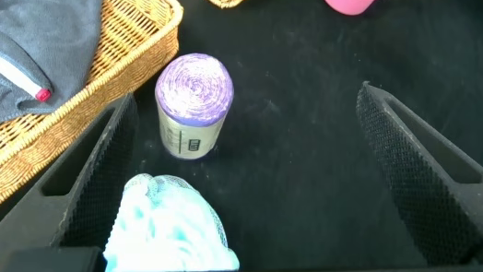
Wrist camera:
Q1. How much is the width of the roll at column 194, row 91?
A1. Around 5.9 cm, I'd say.

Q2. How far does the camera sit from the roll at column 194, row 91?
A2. 23.6 cm from the camera.

